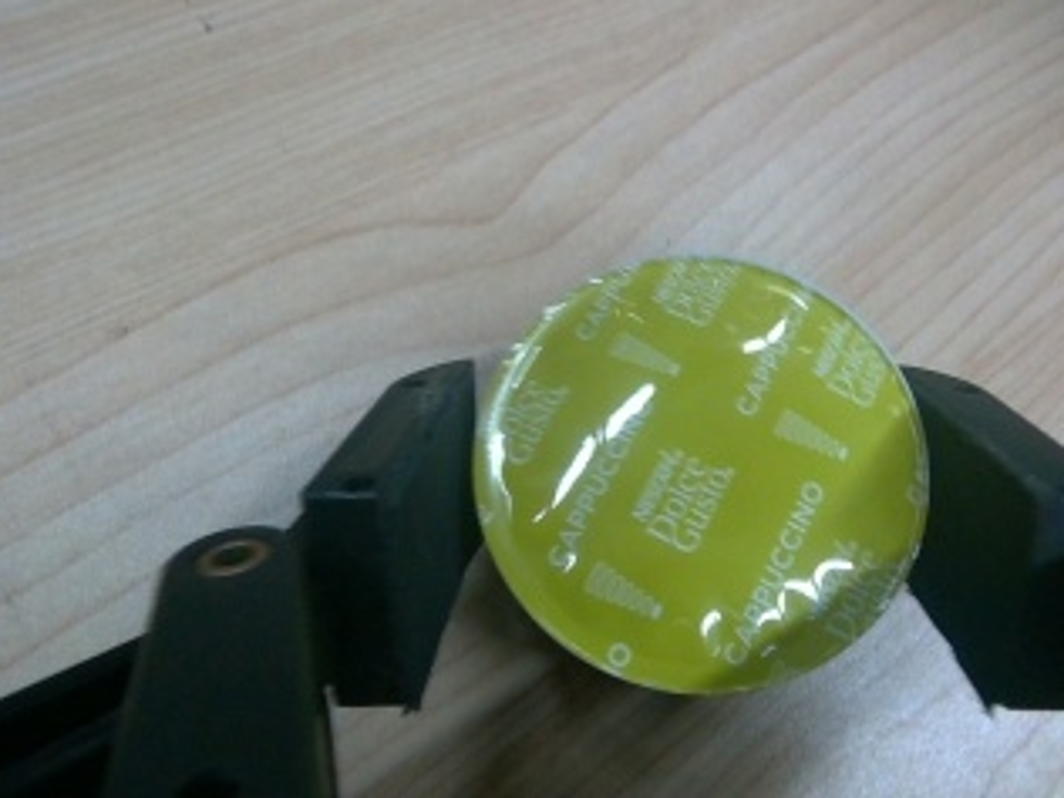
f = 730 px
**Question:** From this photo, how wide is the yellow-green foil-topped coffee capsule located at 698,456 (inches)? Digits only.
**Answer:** 2

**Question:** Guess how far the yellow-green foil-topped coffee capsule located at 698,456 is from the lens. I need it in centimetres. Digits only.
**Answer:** 7

